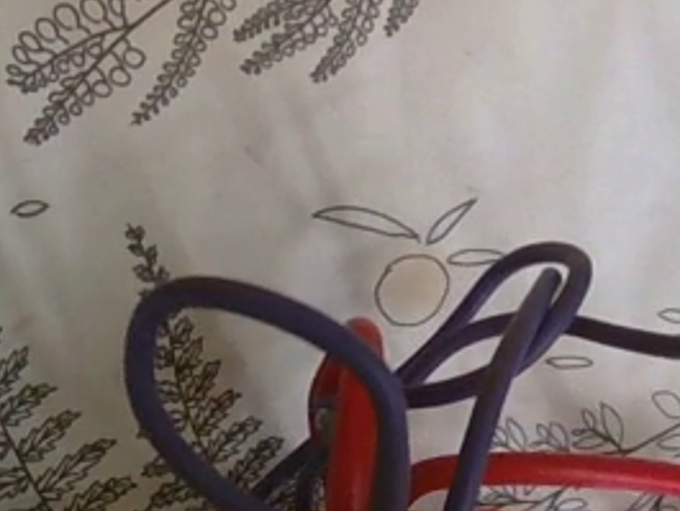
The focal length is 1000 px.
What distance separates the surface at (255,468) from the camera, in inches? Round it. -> The range from the camera to the surface at (255,468) is 4 inches.
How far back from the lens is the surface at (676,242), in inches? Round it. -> From the viewpoint of this photo, the surface at (676,242) is 5 inches away.
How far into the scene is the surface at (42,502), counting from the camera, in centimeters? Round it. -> The surface at (42,502) is at a depth of 10 centimeters.
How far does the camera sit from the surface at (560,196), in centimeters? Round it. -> Looking through the camera, the surface at (560,196) is about 11 centimeters away.
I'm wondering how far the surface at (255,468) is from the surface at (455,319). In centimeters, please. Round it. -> The 3D distance between the surface at (455,319) and the surface at (255,468) comes to 3 centimeters.
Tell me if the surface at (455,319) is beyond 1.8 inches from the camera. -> Yes
